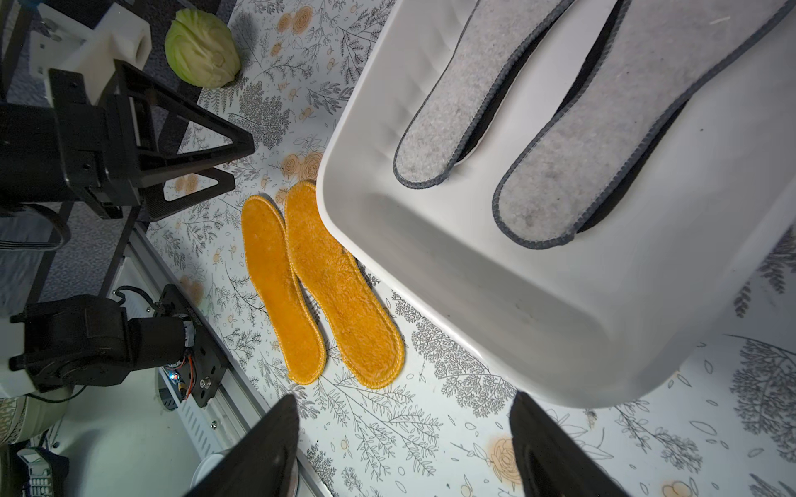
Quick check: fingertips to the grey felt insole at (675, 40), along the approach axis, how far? Approx. 14.8 cm.
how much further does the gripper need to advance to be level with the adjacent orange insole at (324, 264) Approx. 19.7 cm.
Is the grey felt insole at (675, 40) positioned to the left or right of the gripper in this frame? Right.
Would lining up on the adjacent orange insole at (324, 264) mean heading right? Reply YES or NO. NO.
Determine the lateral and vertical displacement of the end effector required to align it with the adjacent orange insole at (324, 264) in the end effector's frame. Left 8.3 cm, down 5.8 cm.
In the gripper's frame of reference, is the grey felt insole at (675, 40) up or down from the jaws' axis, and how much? Up 12.0 cm.
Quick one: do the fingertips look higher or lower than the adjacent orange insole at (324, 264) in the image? Lower.
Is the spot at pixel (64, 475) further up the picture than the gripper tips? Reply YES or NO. NO.
